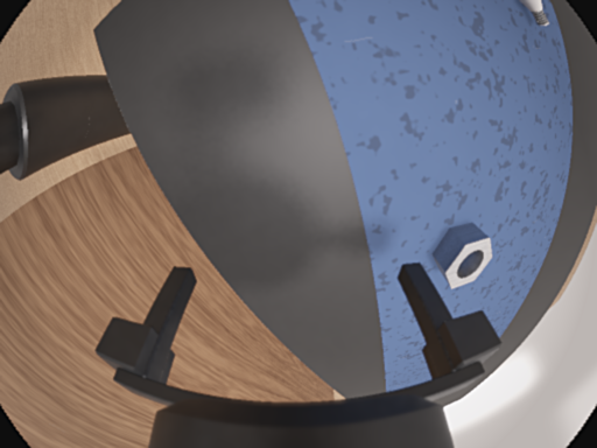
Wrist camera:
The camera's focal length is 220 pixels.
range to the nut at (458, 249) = 0.107 metres
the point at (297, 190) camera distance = 0.108 metres
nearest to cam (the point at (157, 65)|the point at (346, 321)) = the point at (157, 65)
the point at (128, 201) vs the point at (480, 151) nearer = the point at (480, 151)
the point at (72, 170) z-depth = 0.764 metres
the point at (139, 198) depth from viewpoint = 0.445 metres
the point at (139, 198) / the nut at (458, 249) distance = 0.611 metres
